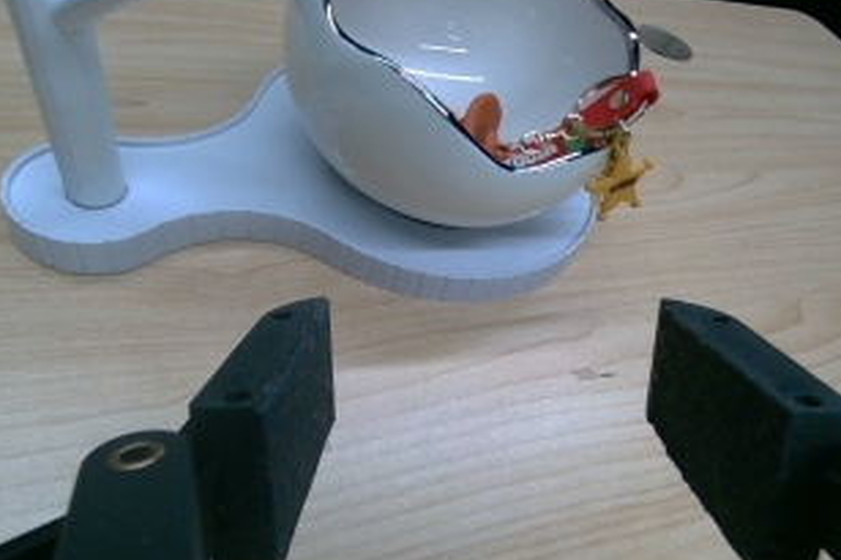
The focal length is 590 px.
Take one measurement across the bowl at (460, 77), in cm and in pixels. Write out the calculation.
Real span ≈ 12.8 cm
Edge pixels: (296, 103), (651, 103)
Apparent span = 651 - 296 = 355 px
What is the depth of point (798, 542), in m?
0.073
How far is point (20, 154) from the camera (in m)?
0.232
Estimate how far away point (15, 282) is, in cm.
19.9
